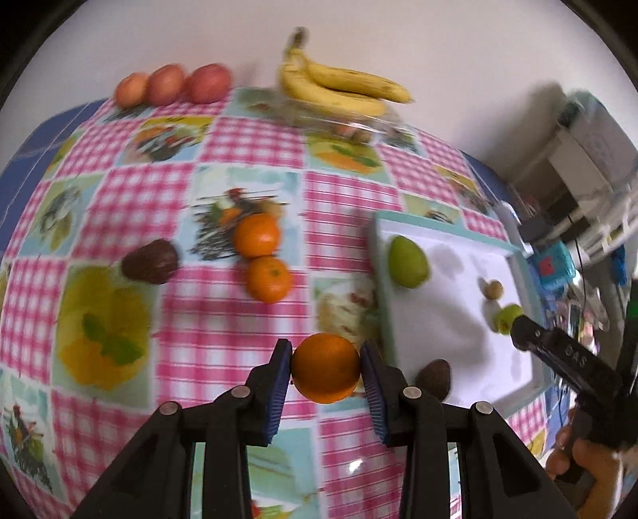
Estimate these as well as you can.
The estimated depth of the spot at pixel column 477, row 289 from the camera is 10.8 inches.
The estimated depth of the spot at pixel column 221, row 110 from the camera is 11.4 inches.
Of the spot at pixel column 315, row 101 and the spot at pixel column 418, row 143, the one with the larger depth is the spot at pixel column 418, row 143.
Along the camera's viewing axis, the spot at pixel column 347, row 132 is 12.0 inches out.
The segment joining the spot at pixel column 400, row 374 and the spot at pixel column 418, row 143 has a length of 18.6 inches.
Measured from the camera, the spot at pixel column 186, row 138 is 9.4 inches away.
The camera depth at the spot at pixel column 400, row 374 is 3.4 inches.
The distance separating the spot at pixel column 477, row 289 and the spot at pixel column 186, row 138 is roughly 16.7 inches.
